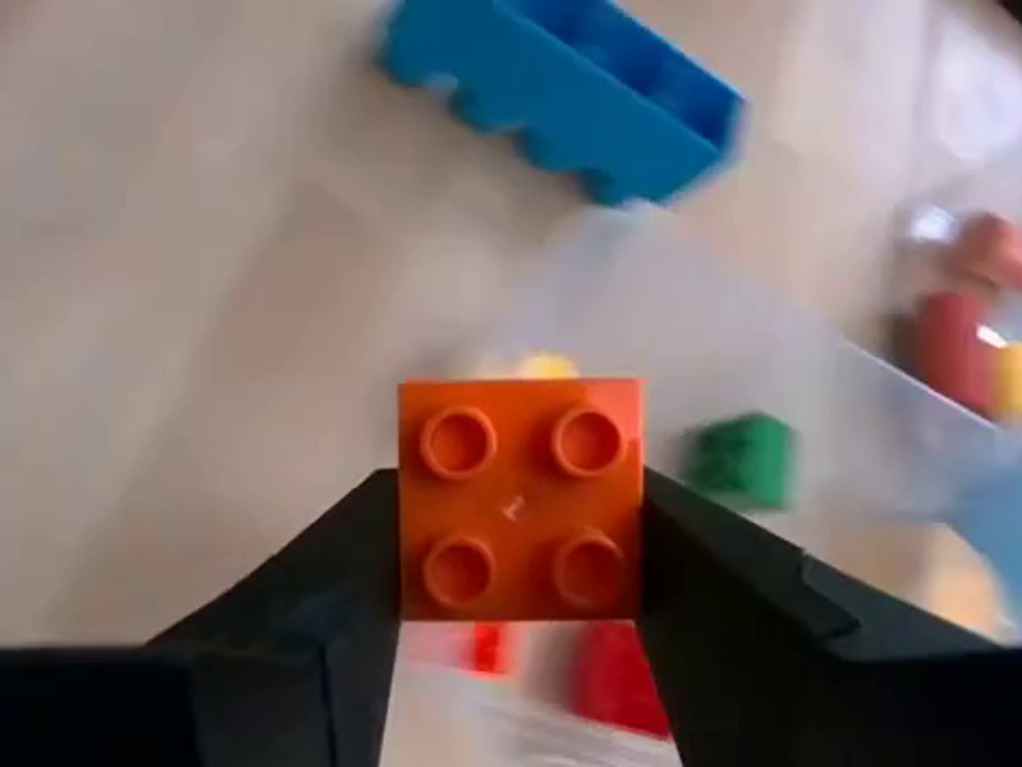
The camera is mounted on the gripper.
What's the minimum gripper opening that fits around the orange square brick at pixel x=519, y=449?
I'd put it at 0.03 m.

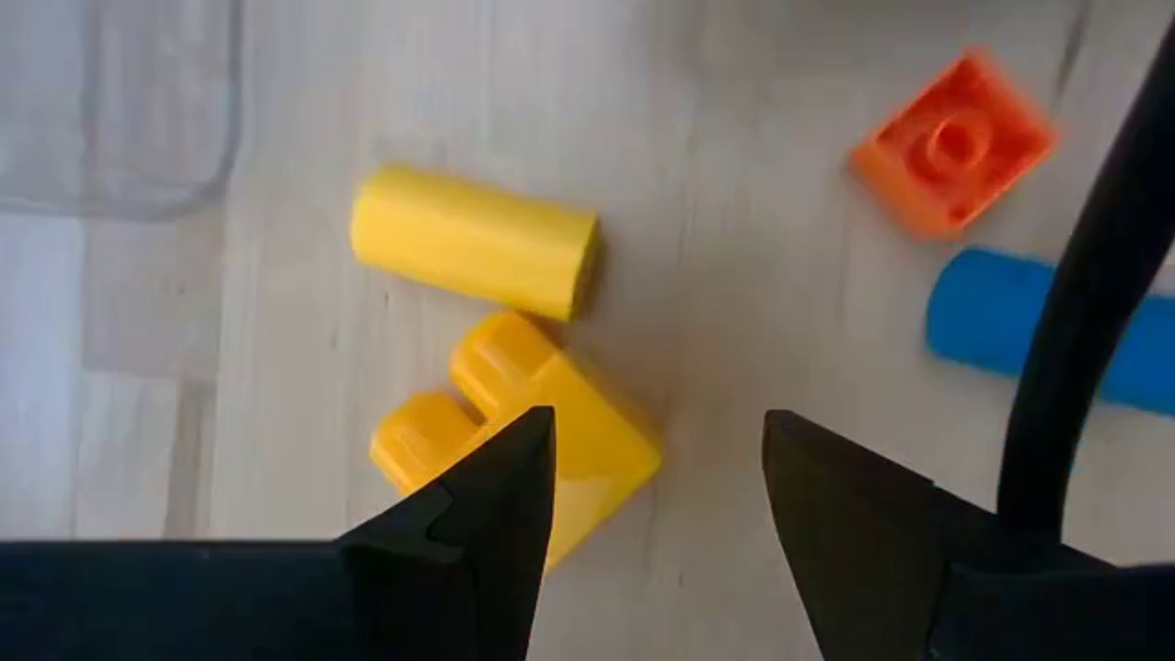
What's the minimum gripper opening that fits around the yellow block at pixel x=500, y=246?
I'd put it at 0.03 m.

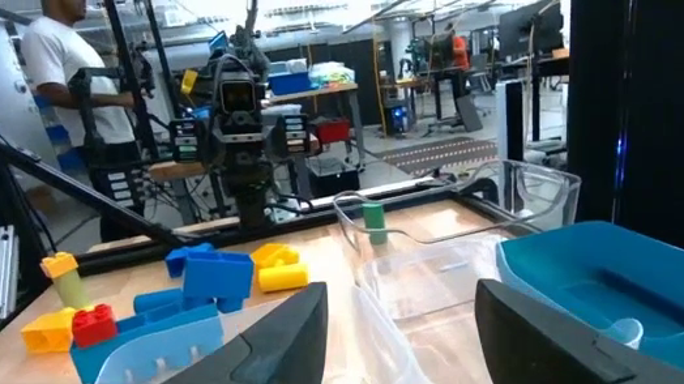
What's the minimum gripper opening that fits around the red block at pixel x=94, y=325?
I'd put it at 0.03 m.

